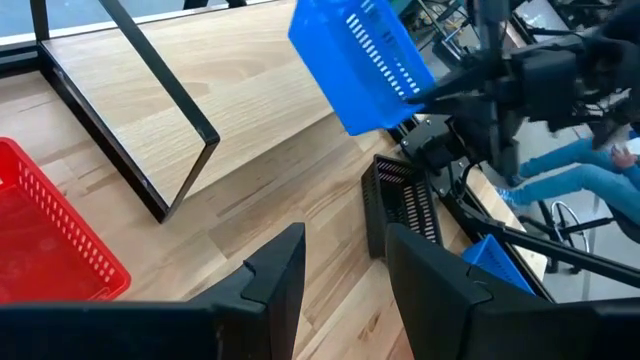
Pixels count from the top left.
To line the hand up with the red basket at pixel (61, 266), how far left or right, and how far up or down?
1: 24.0 centimetres left; 11.0 centimetres up
2: 24.0 centimetres right; 11.0 centimetres down
3: 24.0 centimetres left; 11.0 centimetres down
4: 24.0 centimetres right; 11.0 centimetres up
=> 3: 24.0 centimetres left; 11.0 centimetres down
Tell me how far the end effector's fingertips are from the blue basket at pixel (365, 94).
1: 5.7 centimetres
2: 54.0 centimetres
3: 12.0 centimetres
4: 25.5 centimetres
=> 4: 25.5 centimetres
Report the distance the red basket at pixel (61, 266) lies ahead of the fingertips along the gripper's heading.
1: 25.7 centimetres
2: 14.2 centimetres
3: 7.9 centimetres
=> 2: 14.2 centimetres
